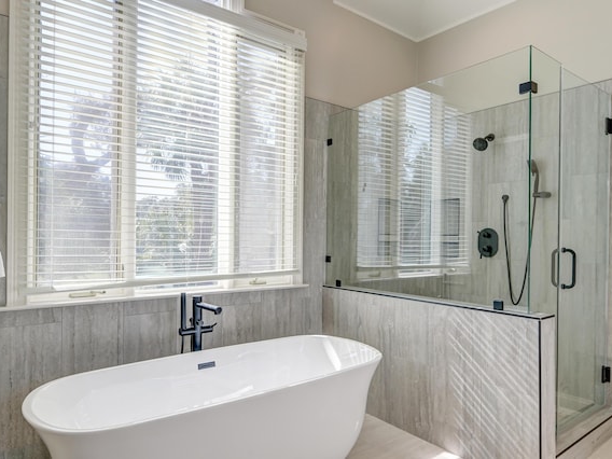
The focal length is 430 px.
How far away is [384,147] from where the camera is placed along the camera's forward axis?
3018 mm

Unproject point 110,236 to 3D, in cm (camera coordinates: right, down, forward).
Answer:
(-105, 4, 235)

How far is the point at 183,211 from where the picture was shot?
259cm

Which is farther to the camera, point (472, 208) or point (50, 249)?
point (472, 208)

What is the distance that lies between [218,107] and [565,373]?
2.58 meters

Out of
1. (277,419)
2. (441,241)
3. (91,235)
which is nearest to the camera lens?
(277,419)

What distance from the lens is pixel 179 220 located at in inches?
101

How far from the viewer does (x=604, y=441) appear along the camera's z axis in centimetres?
254

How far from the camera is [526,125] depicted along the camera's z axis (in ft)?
7.25

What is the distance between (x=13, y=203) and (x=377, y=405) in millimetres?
2415

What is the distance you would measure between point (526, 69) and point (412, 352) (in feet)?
5.59

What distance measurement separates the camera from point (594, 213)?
267 cm

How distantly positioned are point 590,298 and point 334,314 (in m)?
1.67

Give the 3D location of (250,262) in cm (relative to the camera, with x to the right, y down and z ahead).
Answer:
(-37, 22, 287)

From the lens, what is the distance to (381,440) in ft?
8.52

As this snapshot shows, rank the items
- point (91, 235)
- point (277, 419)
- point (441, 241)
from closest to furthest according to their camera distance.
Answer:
point (277, 419)
point (91, 235)
point (441, 241)

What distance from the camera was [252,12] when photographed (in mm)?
2866

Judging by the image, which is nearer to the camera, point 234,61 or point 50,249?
point 50,249

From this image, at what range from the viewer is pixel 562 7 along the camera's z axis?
115 inches

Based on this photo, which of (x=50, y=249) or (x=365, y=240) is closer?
(x=50, y=249)

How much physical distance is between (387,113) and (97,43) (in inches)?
71.0

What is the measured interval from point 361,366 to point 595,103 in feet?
7.21

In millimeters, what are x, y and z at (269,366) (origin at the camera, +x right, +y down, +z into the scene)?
(-215, 822, 2590)
